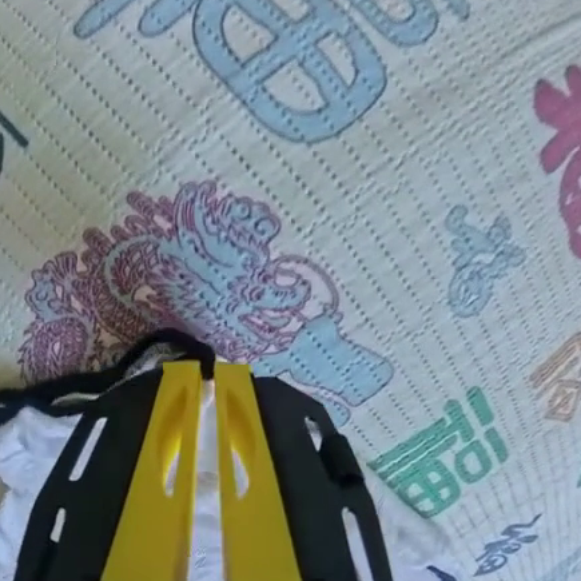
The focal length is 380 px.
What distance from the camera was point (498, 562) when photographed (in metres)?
0.302

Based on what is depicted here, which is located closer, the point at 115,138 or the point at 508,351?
the point at 115,138

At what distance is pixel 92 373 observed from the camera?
0.177 m

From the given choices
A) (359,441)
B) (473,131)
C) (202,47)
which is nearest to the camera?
(202,47)

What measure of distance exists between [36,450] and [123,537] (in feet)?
0.574

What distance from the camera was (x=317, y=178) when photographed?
17.7 centimetres

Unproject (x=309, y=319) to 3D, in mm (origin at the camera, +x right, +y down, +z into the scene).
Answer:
(10, 15, 193)

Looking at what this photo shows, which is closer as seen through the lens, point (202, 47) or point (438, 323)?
point (202, 47)

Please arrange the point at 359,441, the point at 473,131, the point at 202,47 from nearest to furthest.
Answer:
1. the point at 202,47
2. the point at 473,131
3. the point at 359,441

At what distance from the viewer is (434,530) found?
25.9cm

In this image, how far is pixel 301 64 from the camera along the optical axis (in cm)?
16.2

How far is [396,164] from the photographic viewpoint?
0.182 m

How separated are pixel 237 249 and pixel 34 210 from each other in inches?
3.93

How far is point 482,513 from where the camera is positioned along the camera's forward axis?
0.871ft

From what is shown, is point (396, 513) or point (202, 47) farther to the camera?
point (396, 513)

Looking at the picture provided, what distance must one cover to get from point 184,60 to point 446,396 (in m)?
0.230

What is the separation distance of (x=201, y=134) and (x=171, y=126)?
0.044ft

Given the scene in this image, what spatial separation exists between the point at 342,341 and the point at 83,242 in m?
0.140

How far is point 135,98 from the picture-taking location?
0.151 metres

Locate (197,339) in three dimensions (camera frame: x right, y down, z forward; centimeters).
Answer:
(-4.7, 2.4, 18.4)

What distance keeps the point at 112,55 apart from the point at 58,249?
9.5cm

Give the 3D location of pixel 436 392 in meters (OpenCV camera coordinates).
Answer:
(0.092, 0.058, 0.222)

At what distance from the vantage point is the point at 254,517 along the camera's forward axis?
0.211 feet
